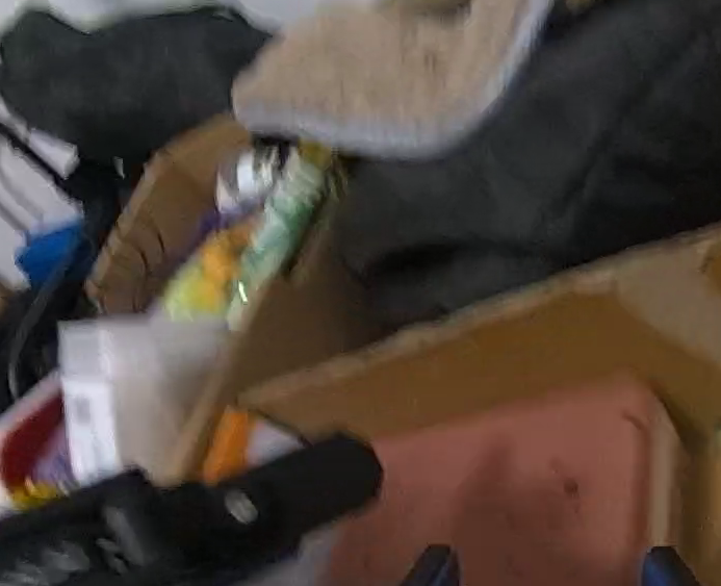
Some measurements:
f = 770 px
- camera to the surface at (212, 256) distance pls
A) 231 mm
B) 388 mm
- B
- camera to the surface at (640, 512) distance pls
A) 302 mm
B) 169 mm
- B
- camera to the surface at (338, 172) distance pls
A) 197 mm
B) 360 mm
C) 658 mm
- B
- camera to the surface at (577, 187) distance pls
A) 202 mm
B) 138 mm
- A
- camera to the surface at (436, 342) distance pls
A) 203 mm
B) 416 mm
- A
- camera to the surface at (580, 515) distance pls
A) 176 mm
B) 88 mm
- A
